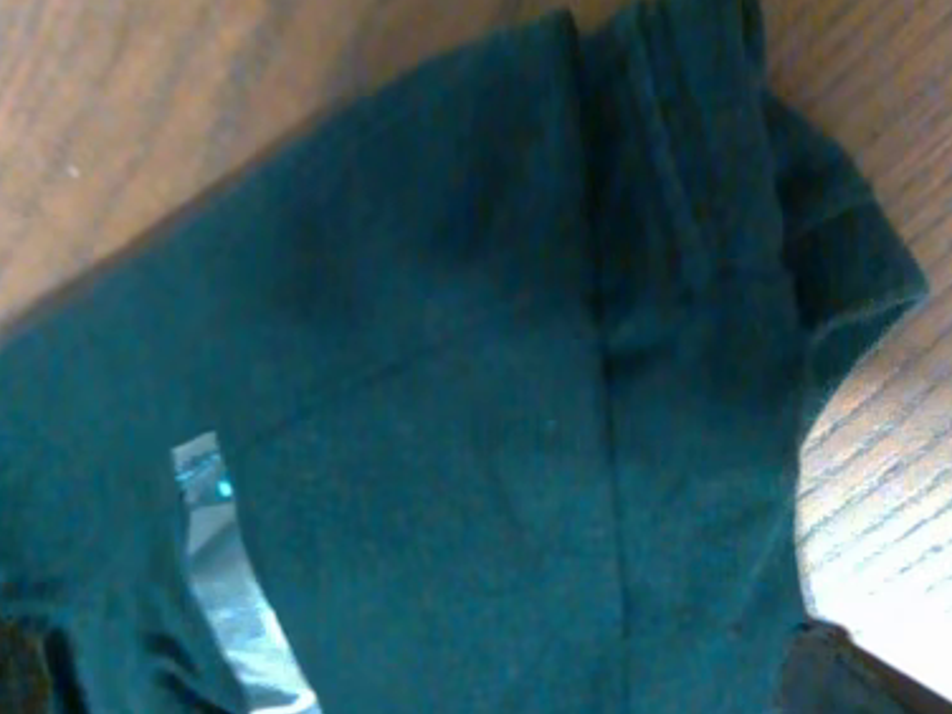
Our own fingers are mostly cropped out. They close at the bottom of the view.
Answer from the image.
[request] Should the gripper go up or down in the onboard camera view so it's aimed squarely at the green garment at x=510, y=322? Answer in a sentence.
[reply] Shift up, then it points at the green garment at x=510, y=322.
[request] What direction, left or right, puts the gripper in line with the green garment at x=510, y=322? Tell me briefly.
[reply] Hmm, right.
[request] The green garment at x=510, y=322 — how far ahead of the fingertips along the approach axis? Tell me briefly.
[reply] About 0.049 meters along the axis.
